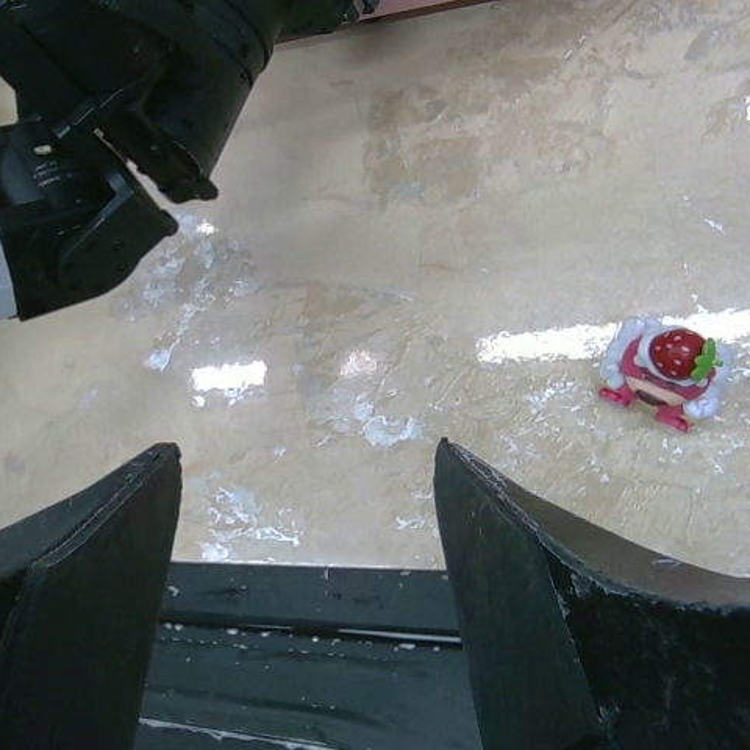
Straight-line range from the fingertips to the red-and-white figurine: 0.180 m.
